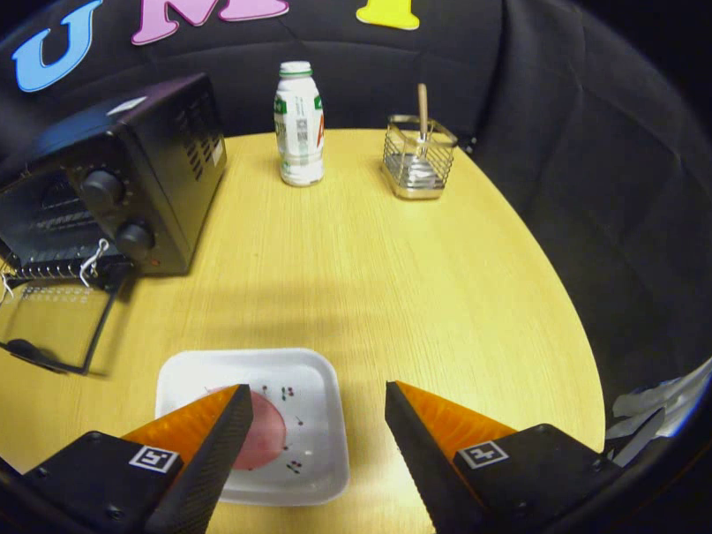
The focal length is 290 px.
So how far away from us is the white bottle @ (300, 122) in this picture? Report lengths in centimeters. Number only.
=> 31.6
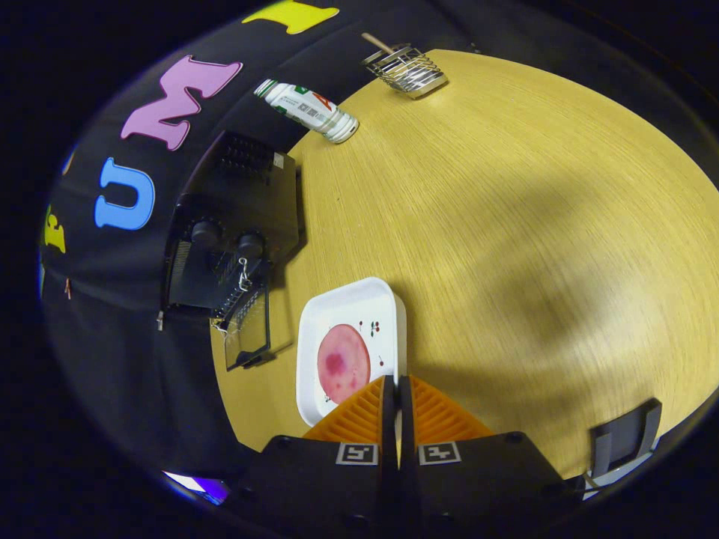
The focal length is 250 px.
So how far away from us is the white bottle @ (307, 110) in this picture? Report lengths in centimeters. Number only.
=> 29.5
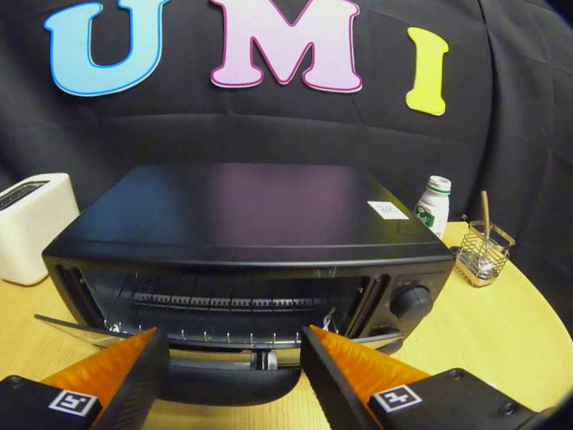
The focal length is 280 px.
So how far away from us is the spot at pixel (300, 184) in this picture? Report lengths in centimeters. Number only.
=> 30.6
